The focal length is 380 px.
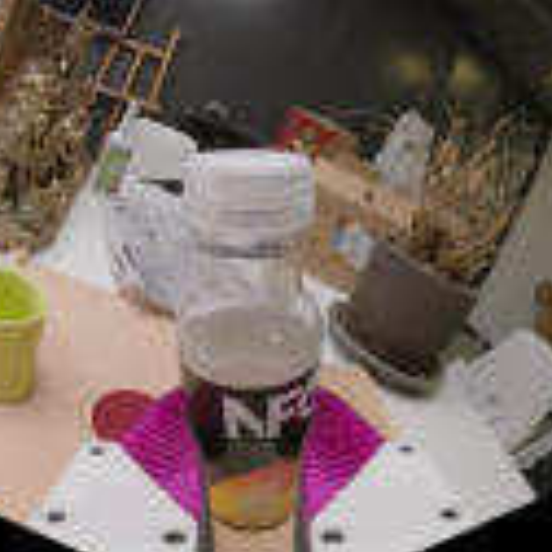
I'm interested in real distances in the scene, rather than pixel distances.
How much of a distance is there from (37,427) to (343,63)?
2.735 metres

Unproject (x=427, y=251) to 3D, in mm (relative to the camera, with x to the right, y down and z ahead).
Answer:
(272, -39, 650)

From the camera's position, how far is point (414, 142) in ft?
7.520

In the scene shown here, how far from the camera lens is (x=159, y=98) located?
2211 millimetres

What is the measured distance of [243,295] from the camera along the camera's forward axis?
0.101 metres

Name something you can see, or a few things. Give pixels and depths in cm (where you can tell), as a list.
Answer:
- clear bottle (247, 343)
- yellow-green cup (6, 330): 23.0 cm
- tan mat (32, 453): 23.9 cm

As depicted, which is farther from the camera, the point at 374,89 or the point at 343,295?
the point at 374,89

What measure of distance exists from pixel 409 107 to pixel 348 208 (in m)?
2.200

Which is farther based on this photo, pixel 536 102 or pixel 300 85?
pixel 536 102

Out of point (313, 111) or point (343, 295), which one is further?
point (313, 111)

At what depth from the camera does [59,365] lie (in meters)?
0.341

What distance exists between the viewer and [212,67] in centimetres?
220.2

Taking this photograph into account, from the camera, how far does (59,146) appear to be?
1.867 ft

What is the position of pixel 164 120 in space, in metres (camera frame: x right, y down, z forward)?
(-0.726, -1.009, 2.281)

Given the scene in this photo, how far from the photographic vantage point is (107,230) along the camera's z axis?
65.1 centimetres

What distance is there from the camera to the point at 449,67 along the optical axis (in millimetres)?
2520

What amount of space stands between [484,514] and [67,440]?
1.707 feet

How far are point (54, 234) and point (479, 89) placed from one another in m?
3.702
